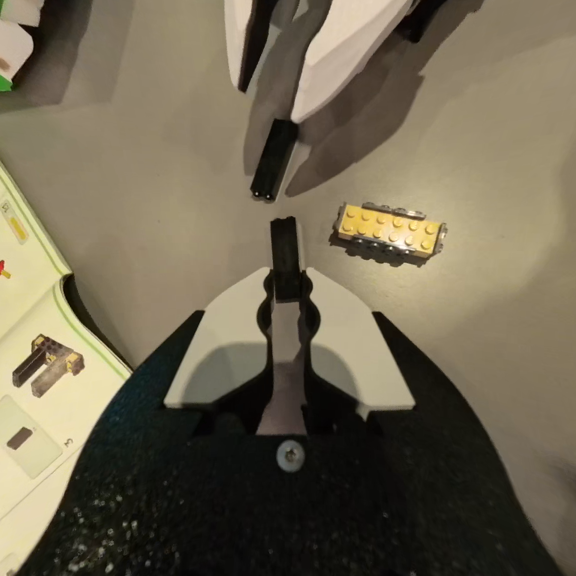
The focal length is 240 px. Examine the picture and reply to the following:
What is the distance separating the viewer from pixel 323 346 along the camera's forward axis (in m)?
0.080

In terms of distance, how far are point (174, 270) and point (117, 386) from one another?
85 mm

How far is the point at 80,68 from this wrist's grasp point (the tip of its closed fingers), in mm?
257

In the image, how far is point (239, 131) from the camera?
0.549ft

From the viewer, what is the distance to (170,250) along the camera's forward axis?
0.169 metres

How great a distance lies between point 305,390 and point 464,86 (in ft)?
0.617

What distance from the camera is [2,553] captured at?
6.52 inches

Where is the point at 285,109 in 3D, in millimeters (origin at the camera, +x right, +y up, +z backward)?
(-2, 120, -162)

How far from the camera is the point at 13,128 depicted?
0.700 ft

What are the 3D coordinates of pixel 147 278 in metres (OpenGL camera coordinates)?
(-0.099, 0.007, -0.170)

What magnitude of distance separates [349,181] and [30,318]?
0.232 metres

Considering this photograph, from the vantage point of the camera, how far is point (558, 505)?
11.2 cm

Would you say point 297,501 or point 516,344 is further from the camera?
point 516,344

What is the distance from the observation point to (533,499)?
114 mm

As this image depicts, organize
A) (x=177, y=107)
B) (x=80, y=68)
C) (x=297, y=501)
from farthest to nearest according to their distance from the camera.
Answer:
(x=80, y=68)
(x=177, y=107)
(x=297, y=501)

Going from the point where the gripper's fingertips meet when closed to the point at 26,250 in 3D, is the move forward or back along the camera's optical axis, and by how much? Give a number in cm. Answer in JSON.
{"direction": "forward", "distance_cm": 4.7}

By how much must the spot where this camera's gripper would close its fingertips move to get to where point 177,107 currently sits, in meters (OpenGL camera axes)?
(-0.083, 0.126, -0.036)

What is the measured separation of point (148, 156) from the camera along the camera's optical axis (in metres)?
0.181

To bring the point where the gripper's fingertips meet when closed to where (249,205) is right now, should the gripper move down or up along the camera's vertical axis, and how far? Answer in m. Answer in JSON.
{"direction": "up", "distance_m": 0.045}

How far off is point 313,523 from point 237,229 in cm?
14.8

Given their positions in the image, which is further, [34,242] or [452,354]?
[34,242]

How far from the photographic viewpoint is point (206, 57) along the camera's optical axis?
179 millimetres

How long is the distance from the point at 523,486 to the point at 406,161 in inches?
6.95

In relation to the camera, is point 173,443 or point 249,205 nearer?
point 173,443

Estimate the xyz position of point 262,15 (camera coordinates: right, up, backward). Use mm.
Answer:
(-11, 110, -98)

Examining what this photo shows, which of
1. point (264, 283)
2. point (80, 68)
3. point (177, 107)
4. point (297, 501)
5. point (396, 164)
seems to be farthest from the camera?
point (80, 68)

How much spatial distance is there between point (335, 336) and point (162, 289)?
0.133 m
